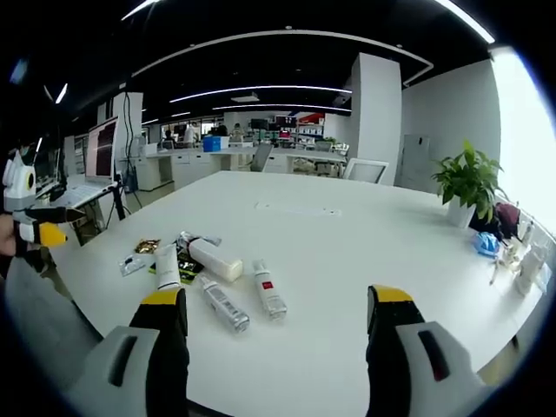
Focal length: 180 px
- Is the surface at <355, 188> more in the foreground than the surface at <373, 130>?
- Yep
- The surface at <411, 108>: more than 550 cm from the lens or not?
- Nope
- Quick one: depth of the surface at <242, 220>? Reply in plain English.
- The surface at <242, 220> sits about 63.3 cm away.
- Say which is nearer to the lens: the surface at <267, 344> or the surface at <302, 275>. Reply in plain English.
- Pretty sure it's the surface at <267, 344>.
